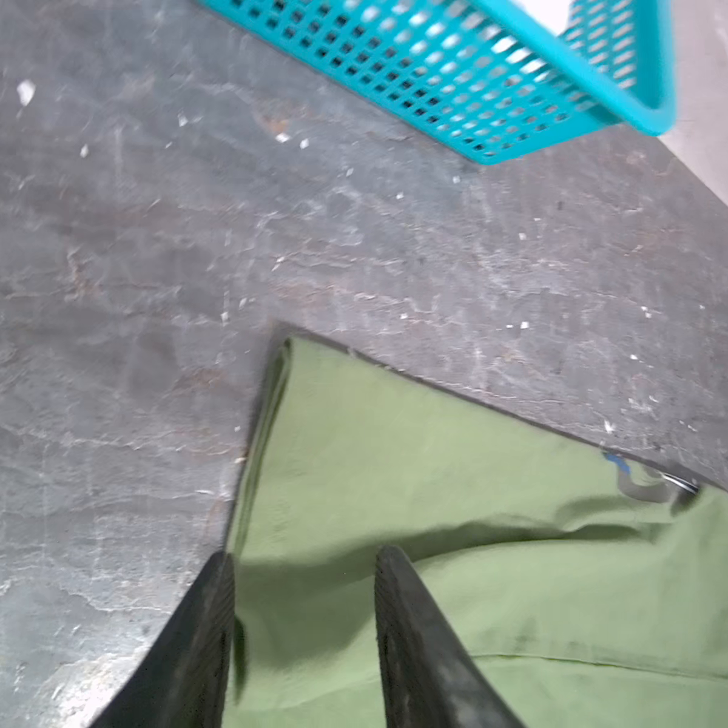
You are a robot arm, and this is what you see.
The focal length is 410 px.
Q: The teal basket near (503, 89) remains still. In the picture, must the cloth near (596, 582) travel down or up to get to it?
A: up
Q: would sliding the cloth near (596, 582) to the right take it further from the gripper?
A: yes
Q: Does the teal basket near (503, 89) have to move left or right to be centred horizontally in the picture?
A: left
